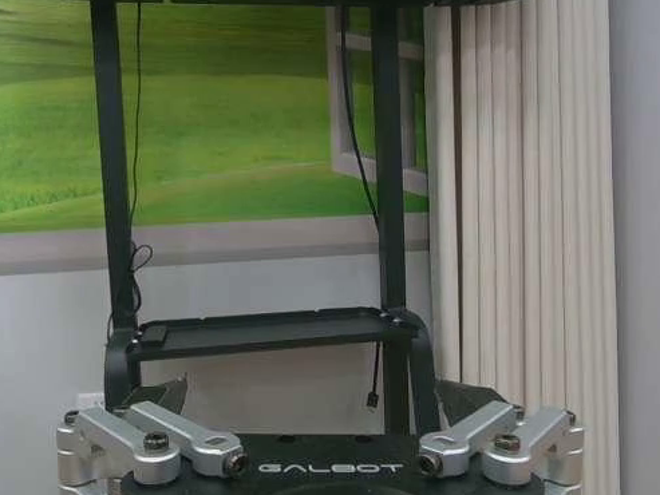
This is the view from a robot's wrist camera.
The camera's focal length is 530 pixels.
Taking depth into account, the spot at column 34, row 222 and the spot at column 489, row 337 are 36.3 inches apart.
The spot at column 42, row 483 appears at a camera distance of 39.7 inches.
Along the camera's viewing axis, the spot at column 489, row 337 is 40.9 inches out.
